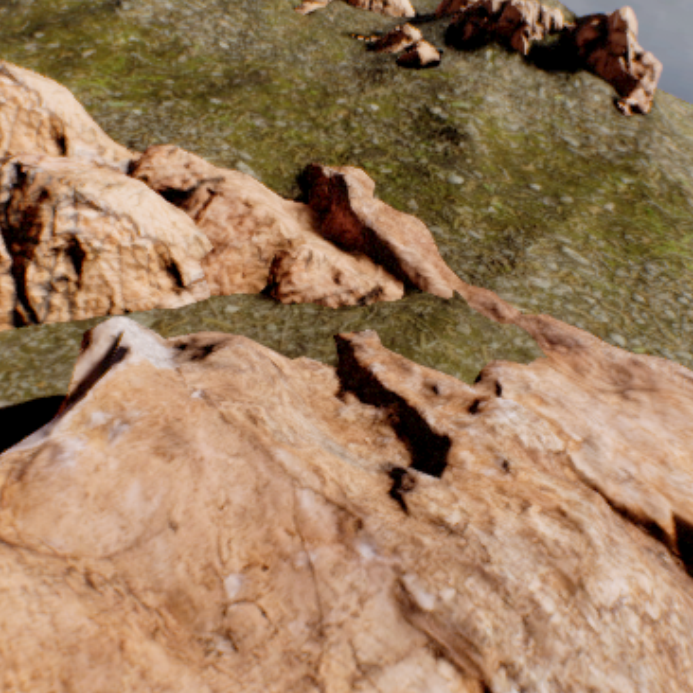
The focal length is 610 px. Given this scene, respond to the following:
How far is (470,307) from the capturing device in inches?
1339

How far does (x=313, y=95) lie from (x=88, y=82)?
20.4 metres

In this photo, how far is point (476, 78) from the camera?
60193 mm

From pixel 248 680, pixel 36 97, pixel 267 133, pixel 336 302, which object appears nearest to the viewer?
pixel 248 680

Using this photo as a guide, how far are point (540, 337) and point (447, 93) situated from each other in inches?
1397

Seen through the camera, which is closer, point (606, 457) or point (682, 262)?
point (606, 457)

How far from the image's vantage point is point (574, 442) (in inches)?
976

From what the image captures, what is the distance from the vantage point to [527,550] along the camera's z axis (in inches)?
661

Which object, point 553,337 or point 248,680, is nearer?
point 248,680

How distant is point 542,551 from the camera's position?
1689 centimetres

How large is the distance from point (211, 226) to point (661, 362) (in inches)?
1048

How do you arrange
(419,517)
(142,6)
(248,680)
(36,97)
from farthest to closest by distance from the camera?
(142,6) > (36,97) > (419,517) > (248,680)

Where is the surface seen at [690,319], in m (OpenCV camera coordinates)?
(21.09, -1.80, 36.58)

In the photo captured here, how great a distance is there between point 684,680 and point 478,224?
31.3 m

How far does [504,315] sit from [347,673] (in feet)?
76.1

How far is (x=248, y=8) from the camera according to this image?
6996 centimetres

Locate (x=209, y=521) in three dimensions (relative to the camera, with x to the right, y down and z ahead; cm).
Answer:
(-374, 471, 1721)

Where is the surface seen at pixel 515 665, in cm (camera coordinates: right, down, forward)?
(391, 725, 1454)

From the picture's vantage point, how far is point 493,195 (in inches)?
1795

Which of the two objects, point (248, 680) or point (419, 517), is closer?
point (248, 680)

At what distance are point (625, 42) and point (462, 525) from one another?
206ft

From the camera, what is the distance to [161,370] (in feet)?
68.4

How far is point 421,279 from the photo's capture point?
35.2 metres
